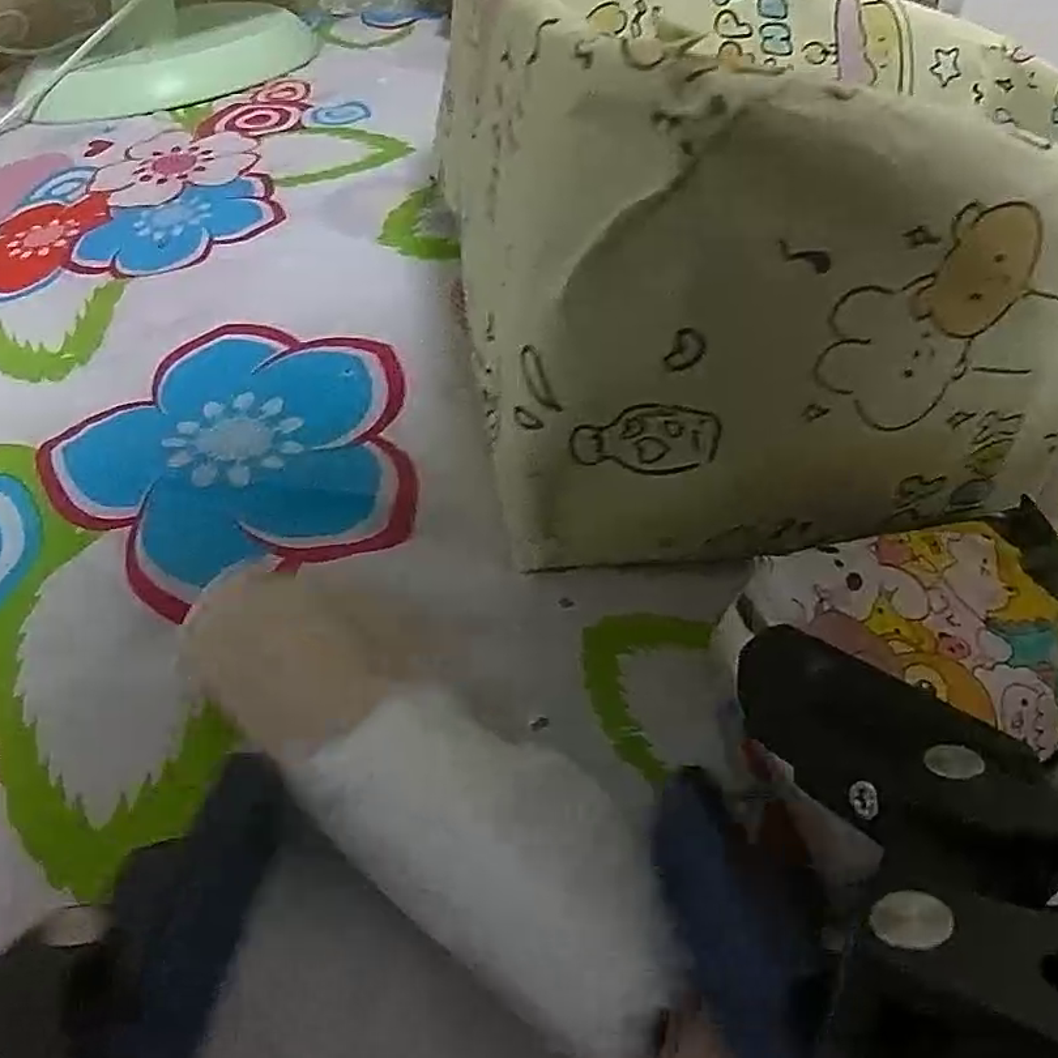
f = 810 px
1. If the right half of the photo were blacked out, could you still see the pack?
no
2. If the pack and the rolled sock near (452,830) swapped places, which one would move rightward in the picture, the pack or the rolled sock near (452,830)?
the rolled sock
